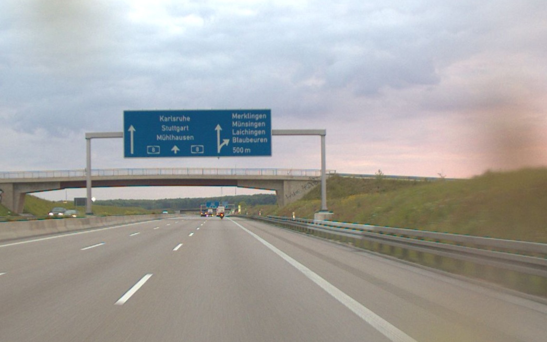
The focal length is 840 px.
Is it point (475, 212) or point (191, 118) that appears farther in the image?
point (191, 118)

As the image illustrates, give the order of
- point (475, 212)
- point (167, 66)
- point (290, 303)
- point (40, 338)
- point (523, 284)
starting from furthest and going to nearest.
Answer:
point (167, 66), point (475, 212), point (523, 284), point (290, 303), point (40, 338)

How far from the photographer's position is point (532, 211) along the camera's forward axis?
90.9ft

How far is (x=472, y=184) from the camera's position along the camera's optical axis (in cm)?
4169

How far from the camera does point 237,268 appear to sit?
73.1 ft

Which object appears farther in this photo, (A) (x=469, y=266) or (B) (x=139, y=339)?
(A) (x=469, y=266)

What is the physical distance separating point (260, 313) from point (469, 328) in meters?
3.16

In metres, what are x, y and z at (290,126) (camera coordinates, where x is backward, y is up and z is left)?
(-73.73, 3.65, -1.47)

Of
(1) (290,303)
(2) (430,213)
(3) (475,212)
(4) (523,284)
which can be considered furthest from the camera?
(2) (430,213)

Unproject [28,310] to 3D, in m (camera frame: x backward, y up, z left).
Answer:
(-12.68, -2.03, 3.74)

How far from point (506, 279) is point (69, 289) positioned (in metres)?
9.02

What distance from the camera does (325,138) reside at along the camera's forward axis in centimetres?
7431

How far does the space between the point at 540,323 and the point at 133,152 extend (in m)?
63.3

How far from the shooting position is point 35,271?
20412mm

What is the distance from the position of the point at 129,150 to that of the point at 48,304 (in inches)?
2369

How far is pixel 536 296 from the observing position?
1502cm

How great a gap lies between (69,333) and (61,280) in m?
8.29

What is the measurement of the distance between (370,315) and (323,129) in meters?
62.0

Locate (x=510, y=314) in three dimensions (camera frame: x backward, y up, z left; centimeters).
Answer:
(-1278, -205, -356)

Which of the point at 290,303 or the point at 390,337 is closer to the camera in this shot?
the point at 390,337

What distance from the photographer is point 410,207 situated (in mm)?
44857

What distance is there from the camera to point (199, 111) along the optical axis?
241 feet

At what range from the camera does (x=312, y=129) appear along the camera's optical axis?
7422cm
